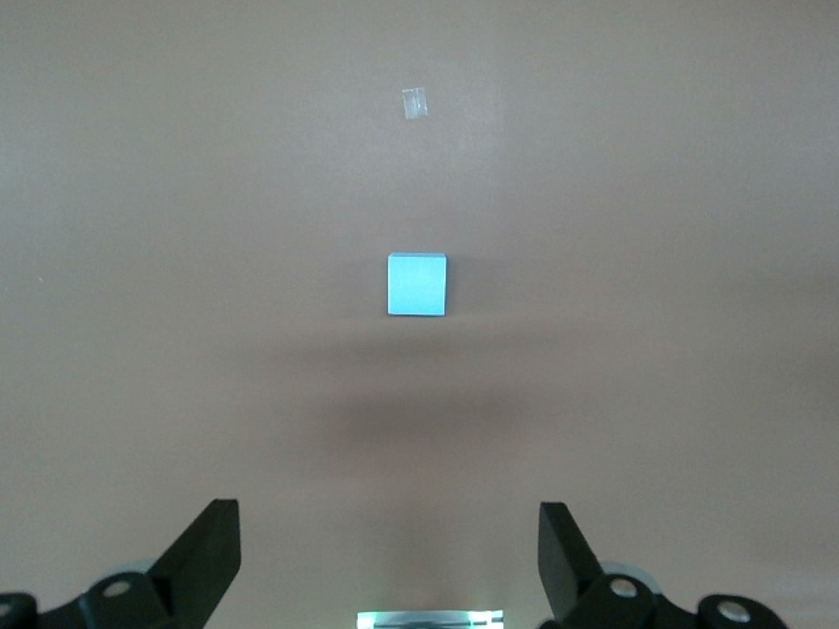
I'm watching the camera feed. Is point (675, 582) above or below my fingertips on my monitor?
Below.
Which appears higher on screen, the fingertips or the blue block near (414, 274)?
The blue block near (414, 274).
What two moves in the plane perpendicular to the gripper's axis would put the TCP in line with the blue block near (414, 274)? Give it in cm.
Right by 0.1 centimeters and up by 7.7 centimeters.
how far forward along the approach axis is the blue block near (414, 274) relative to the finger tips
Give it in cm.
37.3 centimeters.
